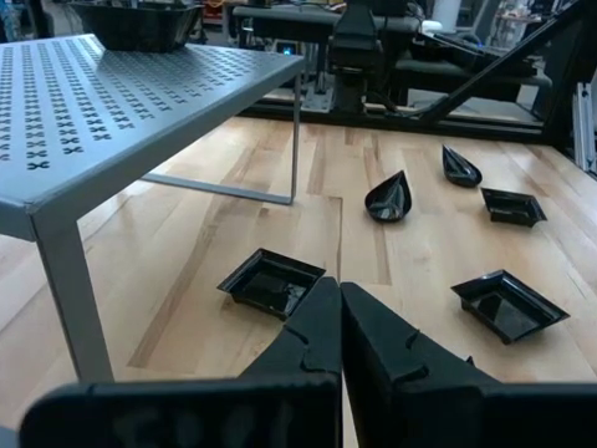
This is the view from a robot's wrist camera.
wrist cam: the grey perforated rack near (x=47, y=118) above or below the jaws' center line, how far
Options: down by 4 cm | up by 4 cm
up by 4 cm
can u tell if the square plate near (x=506, y=305) is left or right of gripper
Options: left | right
right
In this wrist-cam shot, is the grey perforated rack near (x=47, y=118) on the left or the right side of the fingers?
Options: left | right
left
Approach-axis distance from fingertips to the square plate near (x=506, y=305), please.
Options: 13 cm | 18 cm
18 cm
